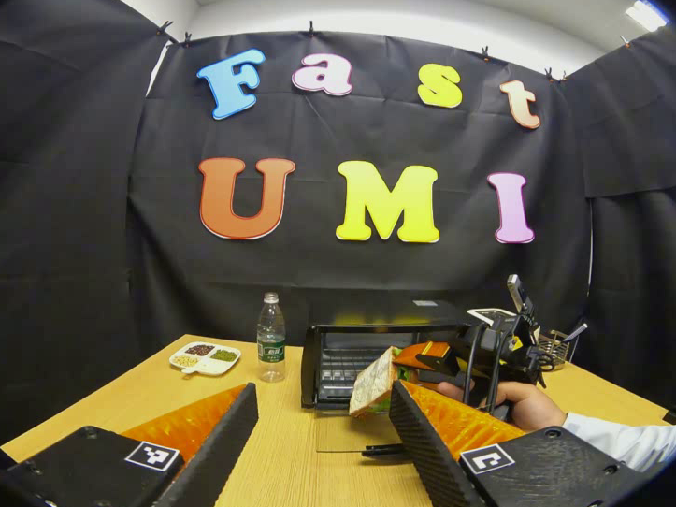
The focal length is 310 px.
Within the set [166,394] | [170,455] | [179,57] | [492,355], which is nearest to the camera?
[170,455]

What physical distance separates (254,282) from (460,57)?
1307 mm

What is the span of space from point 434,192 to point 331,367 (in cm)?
70.6

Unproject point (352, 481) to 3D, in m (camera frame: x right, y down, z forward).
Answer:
(0.020, 0.342, 0.285)

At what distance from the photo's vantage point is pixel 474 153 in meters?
0.925

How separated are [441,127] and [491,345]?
927 mm

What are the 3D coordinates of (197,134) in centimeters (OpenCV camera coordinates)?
(-47.9, -46.8, 87.1)

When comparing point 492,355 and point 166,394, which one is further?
point 166,394

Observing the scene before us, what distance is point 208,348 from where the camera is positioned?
693mm

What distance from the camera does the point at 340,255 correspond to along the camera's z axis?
939 millimetres

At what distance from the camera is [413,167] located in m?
0.949

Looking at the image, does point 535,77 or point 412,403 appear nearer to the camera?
point 412,403

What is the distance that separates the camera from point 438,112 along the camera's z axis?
3.077 ft

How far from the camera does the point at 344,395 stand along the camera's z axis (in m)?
0.476

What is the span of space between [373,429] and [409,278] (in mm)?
594

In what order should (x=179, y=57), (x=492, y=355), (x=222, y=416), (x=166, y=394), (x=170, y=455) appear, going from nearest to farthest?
(x=170, y=455), (x=222, y=416), (x=492, y=355), (x=166, y=394), (x=179, y=57)

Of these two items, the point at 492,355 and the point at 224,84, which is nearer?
the point at 492,355

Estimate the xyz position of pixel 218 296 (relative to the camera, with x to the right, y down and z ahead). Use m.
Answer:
(-0.379, 0.156, 0.885)

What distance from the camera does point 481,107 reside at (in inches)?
36.27

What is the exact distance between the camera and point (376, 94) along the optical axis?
0.952 meters

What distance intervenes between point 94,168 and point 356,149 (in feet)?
2.824

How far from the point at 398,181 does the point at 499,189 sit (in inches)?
14.44

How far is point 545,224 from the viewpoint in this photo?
2.950 feet
